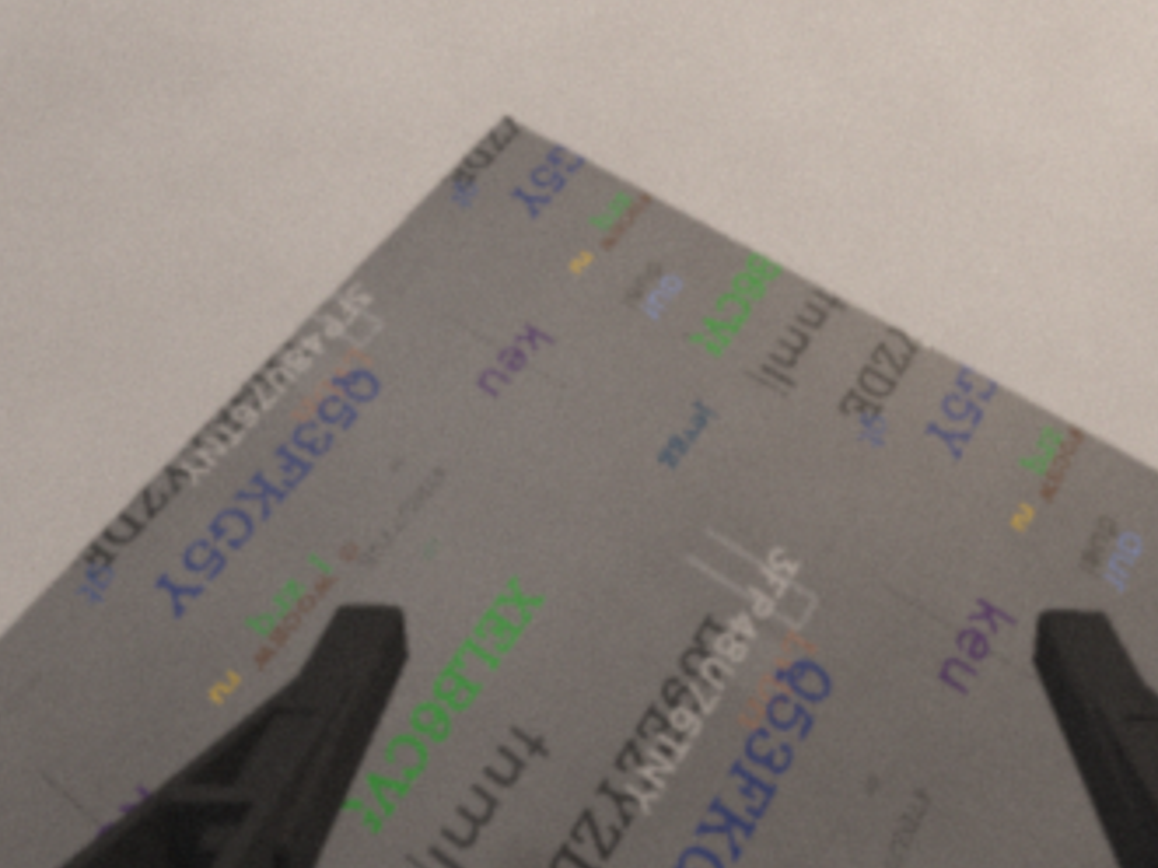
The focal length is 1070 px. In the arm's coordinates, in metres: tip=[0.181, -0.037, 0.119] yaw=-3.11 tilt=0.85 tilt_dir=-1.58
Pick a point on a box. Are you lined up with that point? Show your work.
Box: at (592, 712)
Going straight down, the gripper lands at: (707, 710)
Offset right in the picture ≈ -0.016 m
Offset up in the picture ≈ 0.000 m
Picture right, in the arm's axes = (cos(yaw), sin(yaw)) = (cos(-3.11), sin(-3.11)) = (-1.000, -0.032)
Picture up, in the arm's axes = (-sin(yaw), cos(yaw)) = (0.032, -1.000)
Move = offset right * picture right + offset up * picture up = -0.016 * (-1.000, -0.032) + 0.000 * (0.032, -1.000) = (0.016, 0.001) m
New position = tip + move = (0.181, -0.037) + (0.016, 0.001) = (0.197, -0.036) m
Distance to move = sqrt(0.016^2 + 0.001^2) = 0.016 m
Lined up (within 0.02 m)? 0.016 < 0.02, so yes
